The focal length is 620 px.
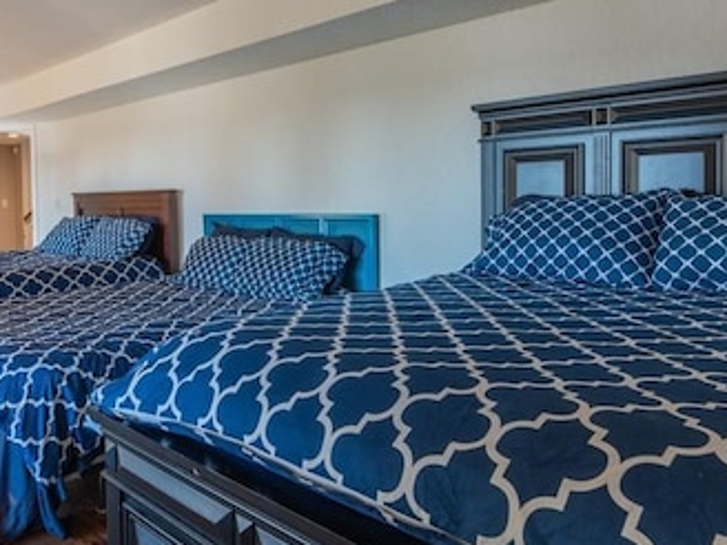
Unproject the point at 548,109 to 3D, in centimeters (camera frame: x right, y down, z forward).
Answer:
(78, -71, 279)

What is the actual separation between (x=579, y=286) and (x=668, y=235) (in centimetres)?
33

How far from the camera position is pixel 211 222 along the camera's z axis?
4.15m

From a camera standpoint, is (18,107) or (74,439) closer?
(74,439)

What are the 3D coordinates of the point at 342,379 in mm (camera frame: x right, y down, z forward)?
(-45, 190, 1133)

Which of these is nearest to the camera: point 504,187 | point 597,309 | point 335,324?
point 335,324

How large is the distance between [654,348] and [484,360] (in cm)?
37

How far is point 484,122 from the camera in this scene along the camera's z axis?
9.71ft

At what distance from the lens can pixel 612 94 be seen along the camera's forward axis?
264cm

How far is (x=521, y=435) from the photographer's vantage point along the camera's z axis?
935 millimetres

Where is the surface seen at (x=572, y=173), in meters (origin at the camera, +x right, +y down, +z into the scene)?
(0.87, -0.43, 2.81)

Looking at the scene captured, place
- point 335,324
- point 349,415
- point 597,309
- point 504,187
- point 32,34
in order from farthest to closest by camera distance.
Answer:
point 32,34 → point 504,187 → point 597,309 → point 335,324 → point 349,415

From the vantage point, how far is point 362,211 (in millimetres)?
3449

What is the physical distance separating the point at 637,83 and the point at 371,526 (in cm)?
218

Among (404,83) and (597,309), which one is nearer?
(597,309)

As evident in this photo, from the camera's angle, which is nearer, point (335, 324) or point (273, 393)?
point (273, 393)

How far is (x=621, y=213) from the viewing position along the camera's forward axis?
7.72 feet

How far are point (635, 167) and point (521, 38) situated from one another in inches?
29.2

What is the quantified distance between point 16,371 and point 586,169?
2.37 m

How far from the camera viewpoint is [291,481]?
119 centimetres

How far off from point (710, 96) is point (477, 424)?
6.74 ft

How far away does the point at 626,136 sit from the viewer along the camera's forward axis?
2.67m

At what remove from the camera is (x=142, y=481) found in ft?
4.74
